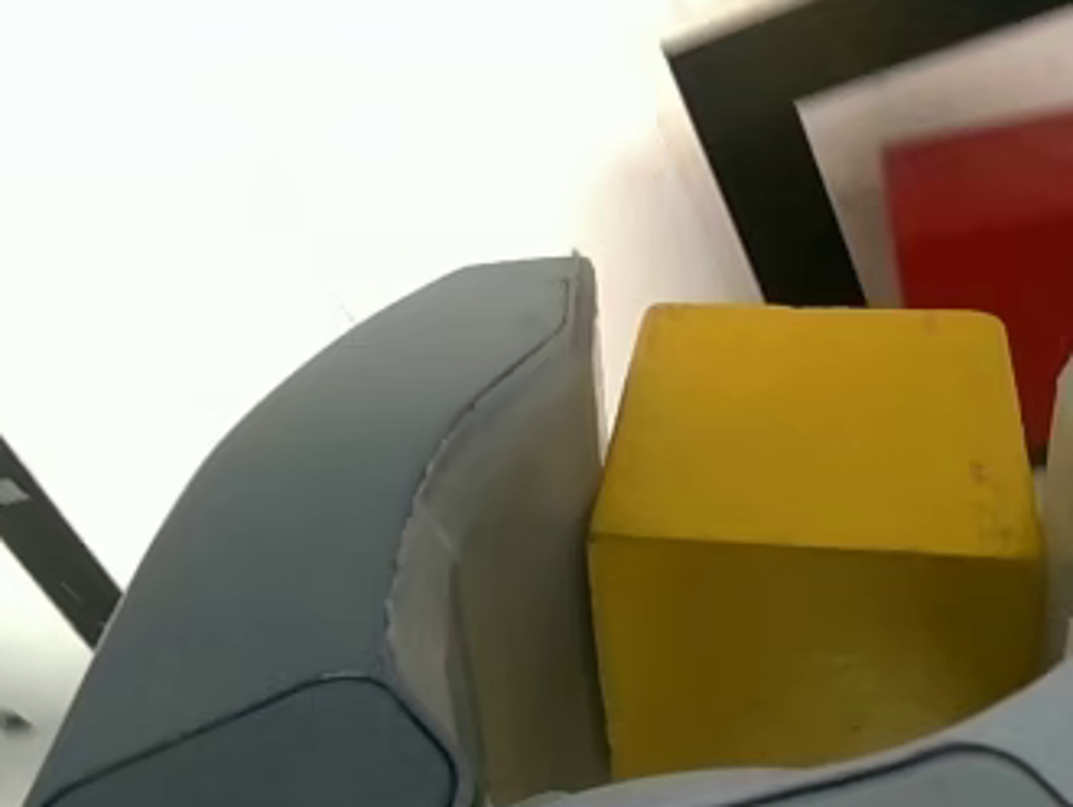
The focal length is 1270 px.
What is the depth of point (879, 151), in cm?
22.3
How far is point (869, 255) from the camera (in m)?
0.234
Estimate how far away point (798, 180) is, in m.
0.228
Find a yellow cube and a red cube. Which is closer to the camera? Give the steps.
Yellow cube: at (817, 580), depth ~ 10.9 cm
Red cube: at (1019, 222), depth ~ 18.6 cm
Comparison: 10.9 < 18.6
Closer to the camera: yellow cube
